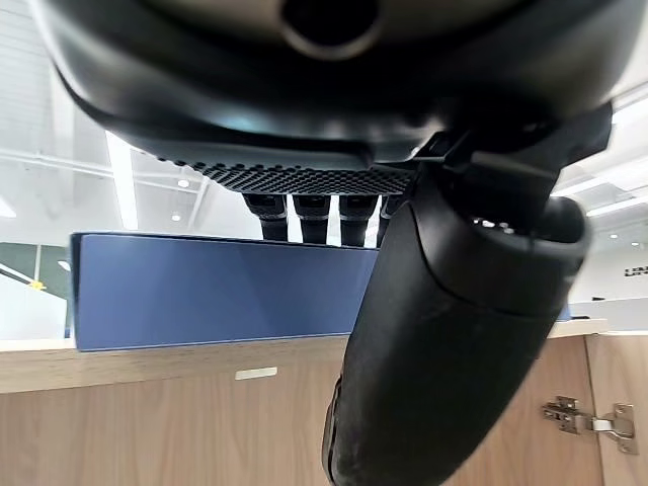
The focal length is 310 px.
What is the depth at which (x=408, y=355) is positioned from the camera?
0.07m

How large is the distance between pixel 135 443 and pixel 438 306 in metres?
0.23

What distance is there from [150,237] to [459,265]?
0.318ft

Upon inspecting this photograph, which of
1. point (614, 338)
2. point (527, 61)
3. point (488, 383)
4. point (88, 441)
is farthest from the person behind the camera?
point (614, 338)

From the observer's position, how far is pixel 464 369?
0.07 m

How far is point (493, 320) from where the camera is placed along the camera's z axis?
2.39 inches

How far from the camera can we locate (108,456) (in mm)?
191

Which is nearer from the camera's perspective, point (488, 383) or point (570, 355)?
point (488, 383)

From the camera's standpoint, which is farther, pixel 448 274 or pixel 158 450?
pixel 158 450

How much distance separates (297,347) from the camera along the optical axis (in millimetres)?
150

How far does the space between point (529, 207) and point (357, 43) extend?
4.2 cm

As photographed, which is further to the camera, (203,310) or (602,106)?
(203,310)

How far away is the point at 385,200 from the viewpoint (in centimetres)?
11.5

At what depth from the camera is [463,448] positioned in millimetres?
74

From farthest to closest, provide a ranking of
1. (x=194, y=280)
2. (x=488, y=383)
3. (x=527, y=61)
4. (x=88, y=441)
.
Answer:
1. (x=88, y=441)
2. (x=194, y=280)
3. (x=488, y=383)
4. (x=527, y=61)

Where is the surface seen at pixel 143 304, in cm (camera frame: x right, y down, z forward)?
(-6.5, 1.6, 10.1)

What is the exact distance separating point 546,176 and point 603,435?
51.5 centimetres

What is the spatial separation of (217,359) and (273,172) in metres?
0.10

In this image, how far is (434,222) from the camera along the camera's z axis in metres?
0.06

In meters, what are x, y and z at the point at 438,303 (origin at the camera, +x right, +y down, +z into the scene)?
(0.021, 0.010, 0.065)

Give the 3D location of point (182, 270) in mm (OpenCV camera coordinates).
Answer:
(-54, 5, 106)

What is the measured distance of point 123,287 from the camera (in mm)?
99
